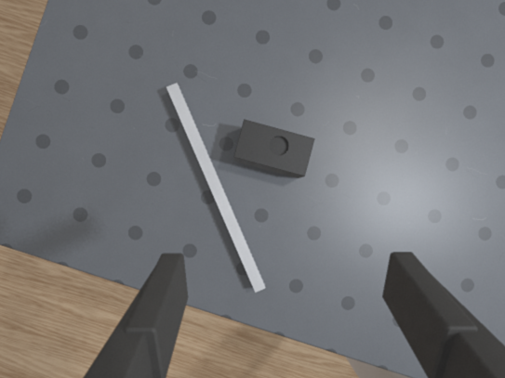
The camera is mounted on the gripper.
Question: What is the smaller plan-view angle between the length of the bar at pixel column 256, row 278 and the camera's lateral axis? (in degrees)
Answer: 67°.

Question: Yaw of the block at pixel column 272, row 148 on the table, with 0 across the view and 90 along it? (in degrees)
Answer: 15°.

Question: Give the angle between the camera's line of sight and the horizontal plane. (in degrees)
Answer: 87°.

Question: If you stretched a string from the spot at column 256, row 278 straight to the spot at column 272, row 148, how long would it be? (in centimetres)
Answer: 12.2 cm.

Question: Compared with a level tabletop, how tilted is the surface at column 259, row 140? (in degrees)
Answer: 0°.

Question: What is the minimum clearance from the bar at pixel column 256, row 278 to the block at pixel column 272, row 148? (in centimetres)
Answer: 2.1 cm.

